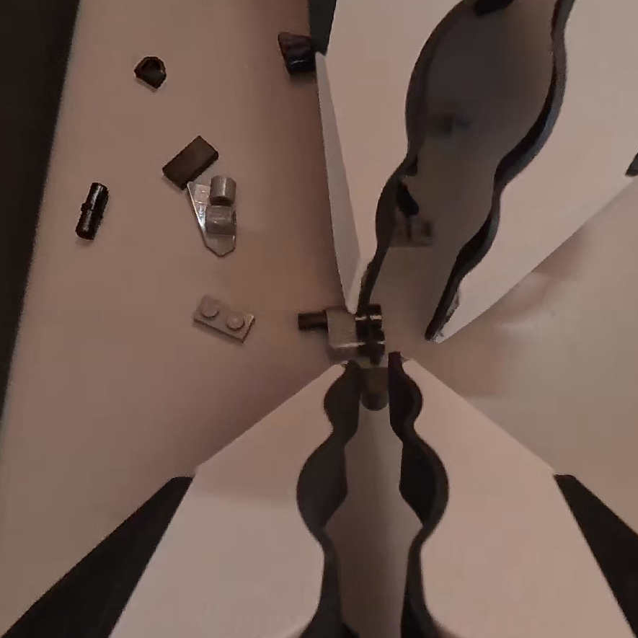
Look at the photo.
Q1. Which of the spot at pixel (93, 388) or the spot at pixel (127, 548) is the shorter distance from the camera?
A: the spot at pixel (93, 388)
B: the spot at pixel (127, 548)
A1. B

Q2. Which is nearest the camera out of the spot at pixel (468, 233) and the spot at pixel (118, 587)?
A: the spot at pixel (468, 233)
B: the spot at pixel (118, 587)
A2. B

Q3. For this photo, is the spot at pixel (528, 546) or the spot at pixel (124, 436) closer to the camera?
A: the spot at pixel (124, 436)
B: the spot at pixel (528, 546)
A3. B

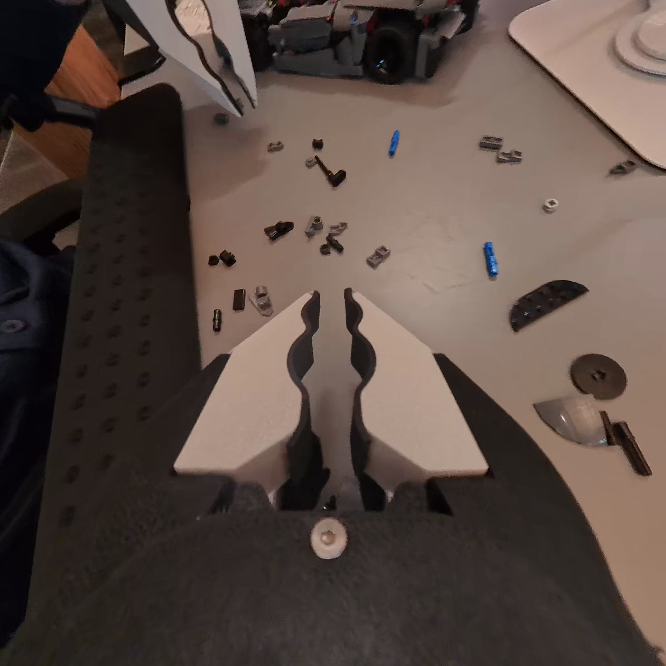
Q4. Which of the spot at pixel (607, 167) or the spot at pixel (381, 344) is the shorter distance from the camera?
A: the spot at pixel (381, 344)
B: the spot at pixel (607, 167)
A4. A

